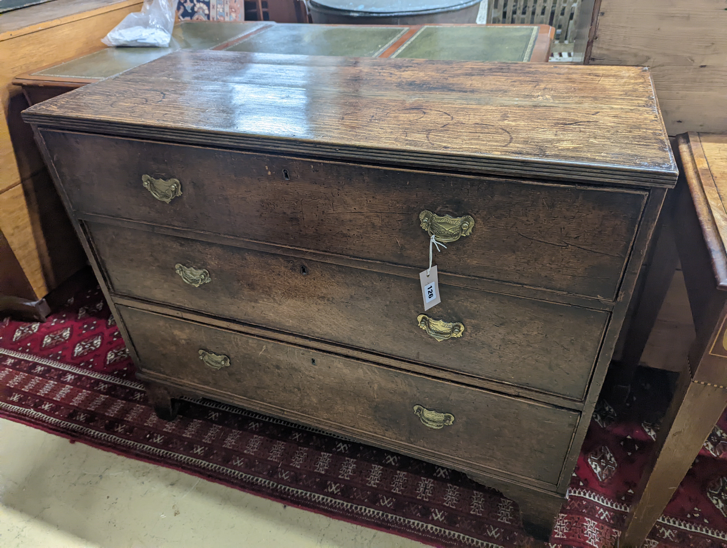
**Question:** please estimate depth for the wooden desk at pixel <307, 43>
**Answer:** It's roughly 160.7 cm from the lens.

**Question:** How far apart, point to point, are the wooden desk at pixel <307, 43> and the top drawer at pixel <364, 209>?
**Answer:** Approximately 93.3 cm.

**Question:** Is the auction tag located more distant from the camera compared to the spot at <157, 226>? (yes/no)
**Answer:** no

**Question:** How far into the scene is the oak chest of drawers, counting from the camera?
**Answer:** Roughly 91.1 cm from the viewpoint.

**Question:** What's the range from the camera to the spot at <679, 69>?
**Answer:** The spot at <679, 69> sits about 103.2 cm away.

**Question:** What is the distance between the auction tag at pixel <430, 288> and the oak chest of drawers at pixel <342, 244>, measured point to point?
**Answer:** roughly 15.2 cm

